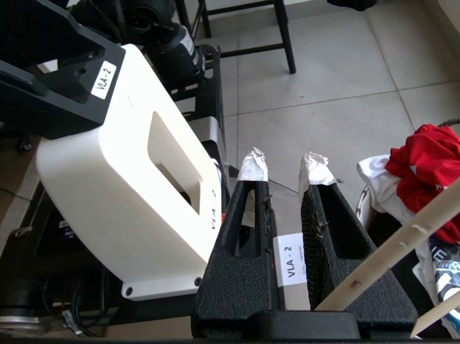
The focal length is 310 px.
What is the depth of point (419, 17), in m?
1.366
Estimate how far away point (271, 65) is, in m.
1.420
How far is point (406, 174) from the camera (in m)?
0.538
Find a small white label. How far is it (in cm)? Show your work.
Location: (288, 243)
Opposite edges: (286, 235), (293, 284)
Size in pixels = sqrt((293 - 286)^2 + (284 - 235)^2) = 49 px
Actual size: about 9.9 cm
Depth = focal length * actual size / size in pixels = 310 * 9.9 / 49 = 62.6 cm
